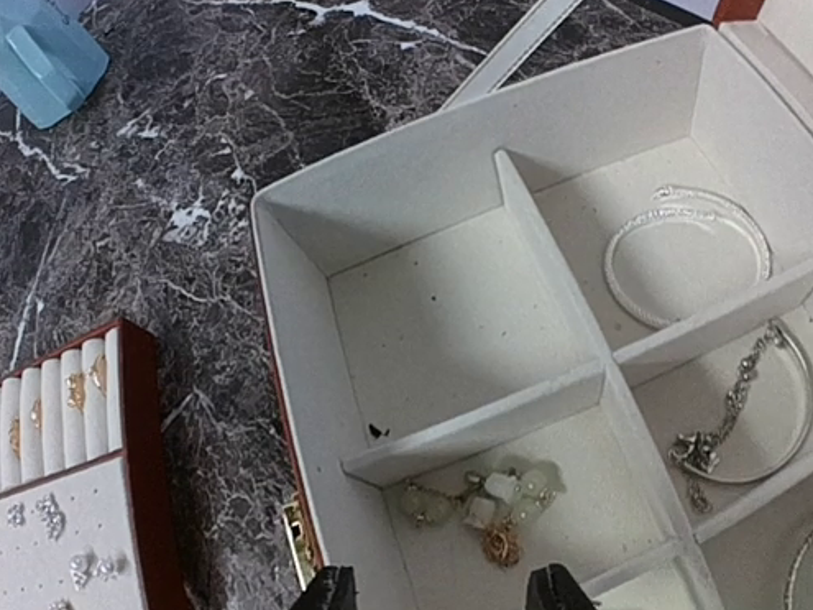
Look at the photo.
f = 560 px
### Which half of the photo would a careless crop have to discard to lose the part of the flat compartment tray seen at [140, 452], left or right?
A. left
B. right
A

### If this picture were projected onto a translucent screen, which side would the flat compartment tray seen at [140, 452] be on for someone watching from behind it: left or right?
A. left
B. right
B

